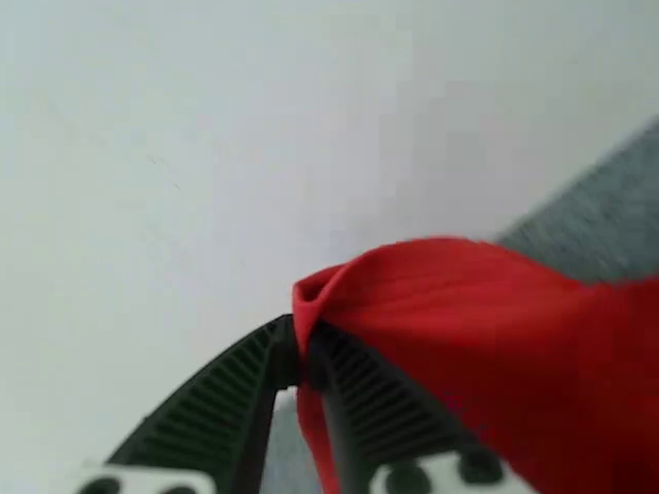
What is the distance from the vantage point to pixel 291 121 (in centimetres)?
23.9

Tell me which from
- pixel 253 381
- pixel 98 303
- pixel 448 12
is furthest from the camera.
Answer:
pixel 98 303

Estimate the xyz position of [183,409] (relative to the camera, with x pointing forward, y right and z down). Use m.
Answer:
(0.092, -0.028, 0.032)

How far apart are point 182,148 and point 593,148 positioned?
247 millimetres

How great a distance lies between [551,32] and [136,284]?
0.266 metres

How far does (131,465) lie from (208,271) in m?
0.200

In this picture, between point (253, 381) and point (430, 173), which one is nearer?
point (253, 381)

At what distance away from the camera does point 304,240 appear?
27.9 centimetres

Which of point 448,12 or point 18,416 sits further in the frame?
point 18,416

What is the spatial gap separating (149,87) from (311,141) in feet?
0.268

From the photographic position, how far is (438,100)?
0.840 feet

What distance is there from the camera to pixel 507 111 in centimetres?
27.1

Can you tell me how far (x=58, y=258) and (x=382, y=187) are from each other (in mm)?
182

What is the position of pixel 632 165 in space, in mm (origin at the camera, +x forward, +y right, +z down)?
(279, 180, -49)

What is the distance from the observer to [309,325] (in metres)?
0.127

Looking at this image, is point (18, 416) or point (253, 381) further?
point (18, 416)

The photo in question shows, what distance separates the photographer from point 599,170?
290 mm

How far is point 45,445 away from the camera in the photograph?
309 mm

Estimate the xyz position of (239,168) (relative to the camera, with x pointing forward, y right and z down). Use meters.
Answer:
(0.245, -0.047, -0.041)

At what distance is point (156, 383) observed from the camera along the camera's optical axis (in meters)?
0.303

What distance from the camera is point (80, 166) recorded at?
0.755 ft

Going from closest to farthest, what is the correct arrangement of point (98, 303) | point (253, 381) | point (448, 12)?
point (253, 381), point (448, 12), point (98, 303)

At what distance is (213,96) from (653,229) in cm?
23.5
